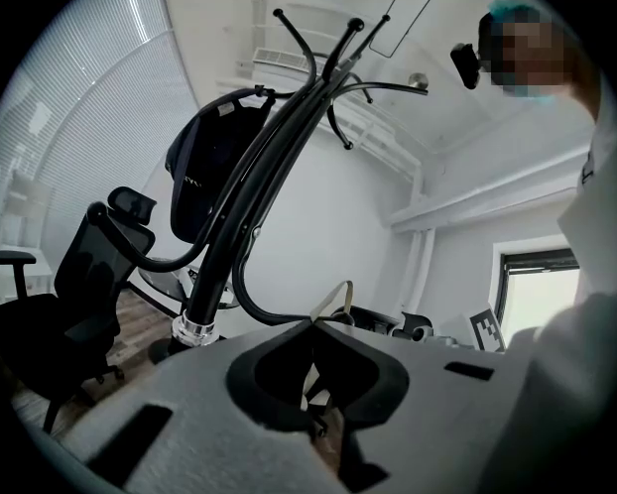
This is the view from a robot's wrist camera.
The umbrella near (213, 159) is less than 0.51 m from camera, true? True or false? true
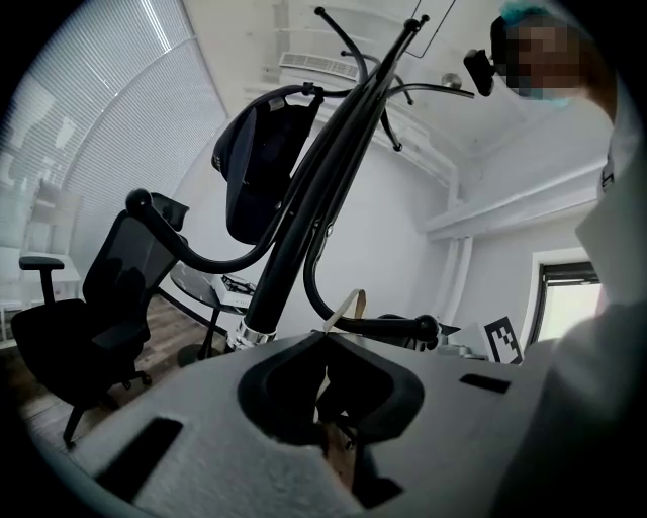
The dark umbrella shaft near (303, 212) is less than 0.2 m from camera, true? True or false? true
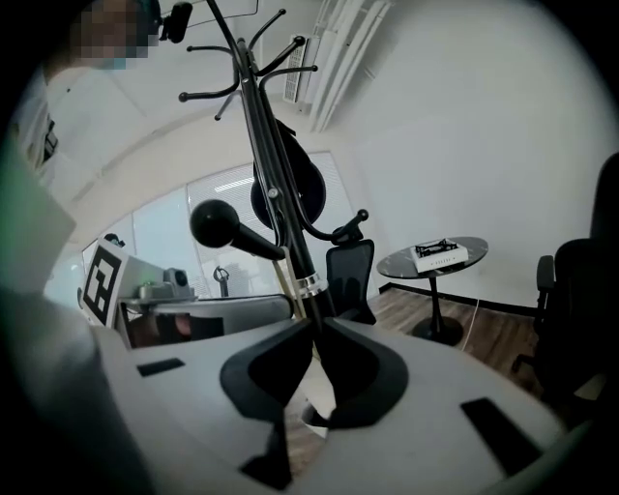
The pole near (281, 202) is less than 0.1 m from camera, true? True or false? false
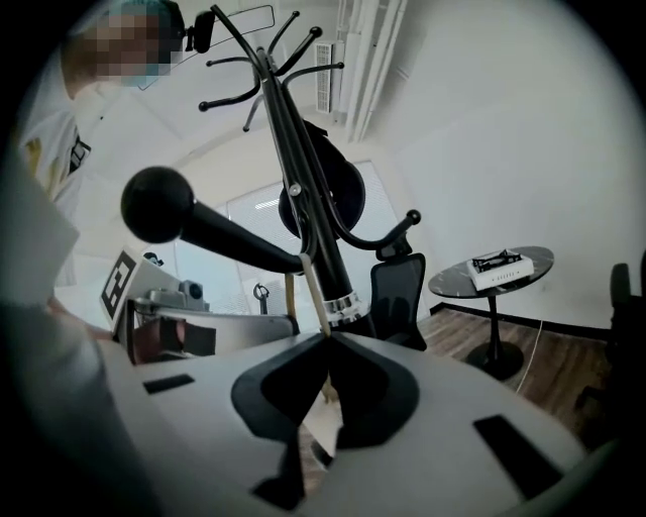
The surface at (448, 167) is less than 0.8 m from camera, true? True or false? false
